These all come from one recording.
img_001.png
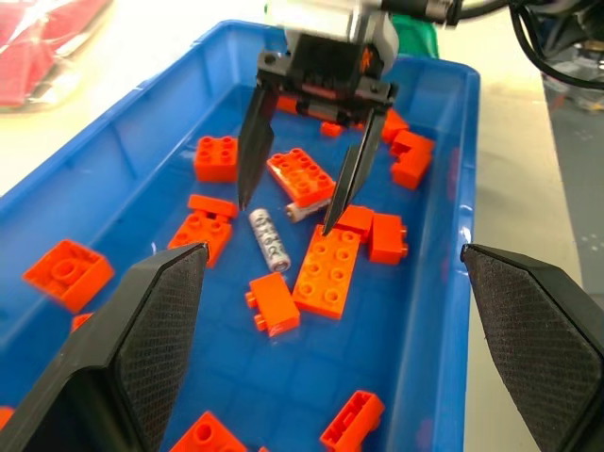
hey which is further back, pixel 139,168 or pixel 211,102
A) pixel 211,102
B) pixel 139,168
A) pixel 211,102
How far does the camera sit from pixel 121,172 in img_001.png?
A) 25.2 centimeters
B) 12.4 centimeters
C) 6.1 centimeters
A) 25.2 centimeters
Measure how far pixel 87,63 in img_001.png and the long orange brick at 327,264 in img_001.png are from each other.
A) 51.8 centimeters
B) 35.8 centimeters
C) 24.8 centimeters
B) 35.8 centimeters
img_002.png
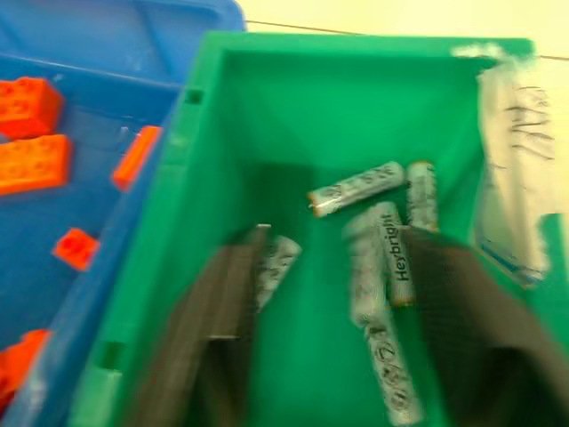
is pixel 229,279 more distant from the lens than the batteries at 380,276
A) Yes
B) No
B) No
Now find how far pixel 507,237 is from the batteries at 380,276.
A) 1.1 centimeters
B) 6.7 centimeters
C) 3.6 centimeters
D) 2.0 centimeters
B) 6.7 centimeters
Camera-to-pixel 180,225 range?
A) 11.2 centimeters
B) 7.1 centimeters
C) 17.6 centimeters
A) 11.2 centimeters
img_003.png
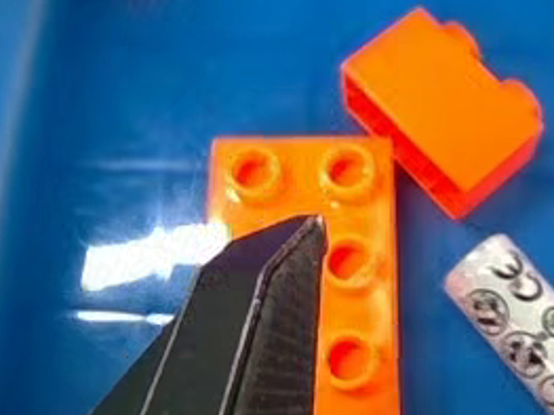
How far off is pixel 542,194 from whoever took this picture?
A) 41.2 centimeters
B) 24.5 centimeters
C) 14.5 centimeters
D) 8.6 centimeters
C) 14.5 centimeters
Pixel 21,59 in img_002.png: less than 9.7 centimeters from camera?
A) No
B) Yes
A) No
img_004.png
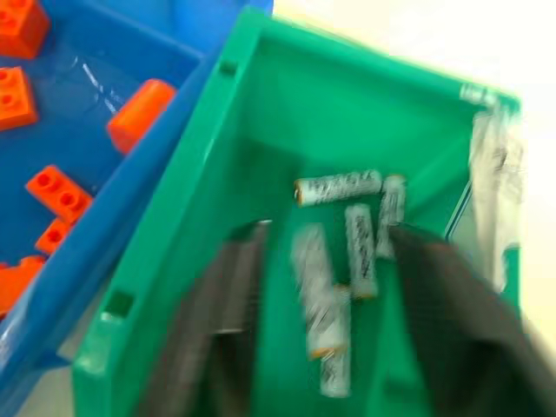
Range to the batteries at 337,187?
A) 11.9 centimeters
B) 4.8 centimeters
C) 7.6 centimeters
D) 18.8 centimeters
D) 18.8 centimeters
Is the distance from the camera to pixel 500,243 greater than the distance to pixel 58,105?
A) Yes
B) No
B) No
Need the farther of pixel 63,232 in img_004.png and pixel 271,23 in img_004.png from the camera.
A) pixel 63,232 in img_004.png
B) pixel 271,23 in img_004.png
A) pixel 63,232 in img_004.png
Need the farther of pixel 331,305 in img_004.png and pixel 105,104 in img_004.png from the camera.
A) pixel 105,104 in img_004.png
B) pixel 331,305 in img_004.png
A) pixel 105,104 in img_004.png
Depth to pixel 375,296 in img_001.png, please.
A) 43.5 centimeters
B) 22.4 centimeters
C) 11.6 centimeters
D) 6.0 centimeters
B) 22.4 centimeters
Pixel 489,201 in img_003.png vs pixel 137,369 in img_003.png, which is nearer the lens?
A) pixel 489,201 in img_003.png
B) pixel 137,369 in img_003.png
B) pixel 137,369 in img_003.png
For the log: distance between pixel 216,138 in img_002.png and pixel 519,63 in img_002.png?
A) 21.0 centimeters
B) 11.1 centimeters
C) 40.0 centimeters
B) 11.1 centimeters
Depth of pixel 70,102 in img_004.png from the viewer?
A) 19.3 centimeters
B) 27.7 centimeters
A) 19.3 centimeters
